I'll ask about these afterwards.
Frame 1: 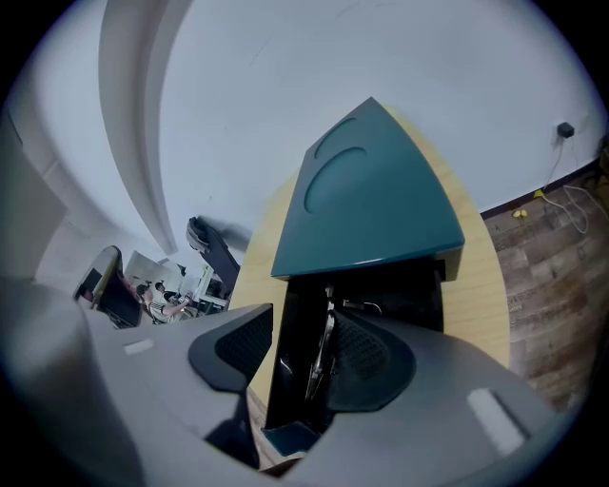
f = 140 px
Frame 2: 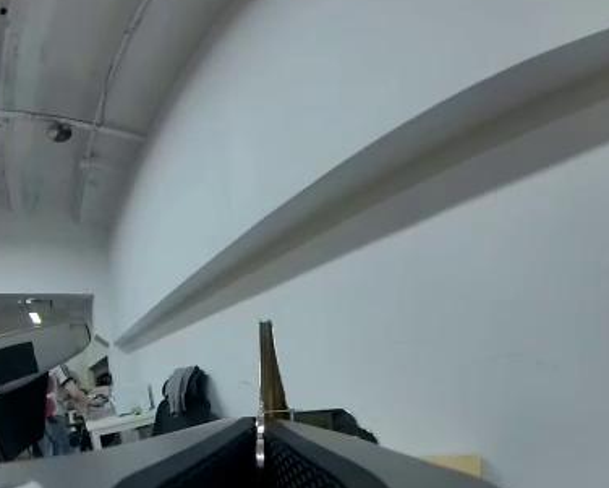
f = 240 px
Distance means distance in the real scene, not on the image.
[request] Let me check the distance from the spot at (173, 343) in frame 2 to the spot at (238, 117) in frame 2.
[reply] Roughly 1396 millimetres in a straight line.
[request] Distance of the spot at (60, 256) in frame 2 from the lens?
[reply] I'd say 2210 millimetres.
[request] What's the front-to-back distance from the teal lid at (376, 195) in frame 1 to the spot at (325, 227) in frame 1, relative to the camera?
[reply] Depth difference is 27 millimetres.
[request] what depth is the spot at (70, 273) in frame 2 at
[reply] The depth is 2230 millimetres.
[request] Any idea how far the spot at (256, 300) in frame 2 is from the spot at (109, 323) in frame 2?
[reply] It comes to 2690 millimetres.
